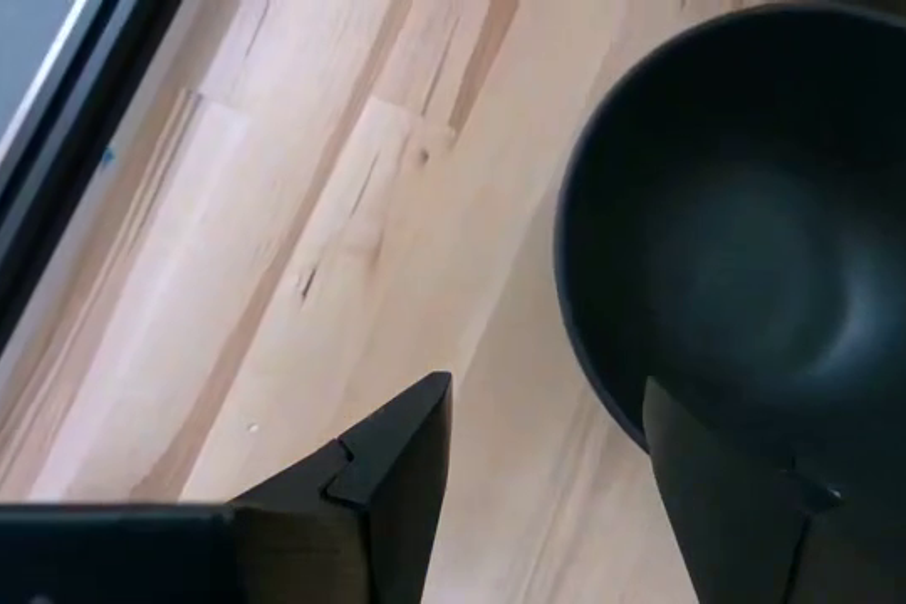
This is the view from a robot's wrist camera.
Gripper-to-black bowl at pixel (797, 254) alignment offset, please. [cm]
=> right by 10.4 / up by 0.2
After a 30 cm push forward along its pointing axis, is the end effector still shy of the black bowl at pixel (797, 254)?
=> Nope
